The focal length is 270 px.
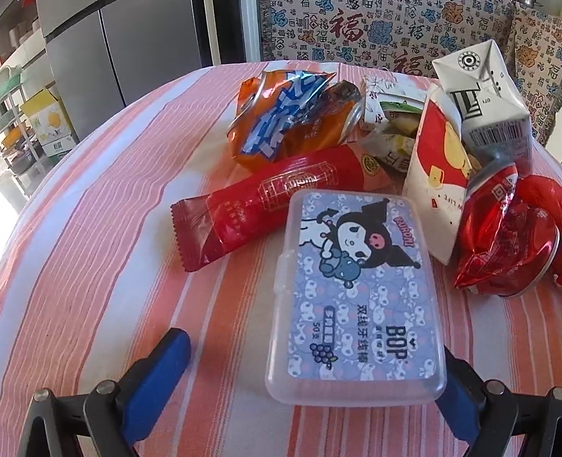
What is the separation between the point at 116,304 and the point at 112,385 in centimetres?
6.9

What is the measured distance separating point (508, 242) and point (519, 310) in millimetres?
56

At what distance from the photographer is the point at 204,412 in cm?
8.9

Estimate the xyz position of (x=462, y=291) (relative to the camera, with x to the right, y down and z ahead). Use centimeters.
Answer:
(9.6, 3.2, 11.5)

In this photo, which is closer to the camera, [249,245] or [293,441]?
[293,441]

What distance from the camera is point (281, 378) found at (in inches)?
2.67

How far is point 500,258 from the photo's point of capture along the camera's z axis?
87 millimetres

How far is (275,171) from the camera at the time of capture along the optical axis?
13.4 centimetres

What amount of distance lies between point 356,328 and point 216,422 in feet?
0.231

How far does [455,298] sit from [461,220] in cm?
4.3

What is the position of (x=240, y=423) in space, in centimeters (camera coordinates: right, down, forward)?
(-1.8, 7.7, 8.6)

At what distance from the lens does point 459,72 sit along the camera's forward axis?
92mm

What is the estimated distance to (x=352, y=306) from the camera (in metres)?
0.079

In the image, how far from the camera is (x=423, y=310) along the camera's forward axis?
76mm

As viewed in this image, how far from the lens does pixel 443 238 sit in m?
0.108

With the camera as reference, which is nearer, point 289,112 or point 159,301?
point 159,301

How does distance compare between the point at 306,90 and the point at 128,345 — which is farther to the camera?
the point at 306,90

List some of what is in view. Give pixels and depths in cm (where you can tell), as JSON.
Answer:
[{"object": "plastic box", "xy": [355, 293], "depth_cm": 8.1}, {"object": "red wrapper", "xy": [270, 202], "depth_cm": 12.9}, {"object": "grey fridge", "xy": [121, 36]}, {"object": "round table", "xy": [87, 228], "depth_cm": 16.5}, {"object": "orange bag", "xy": [287, 120], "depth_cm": 14.7}]
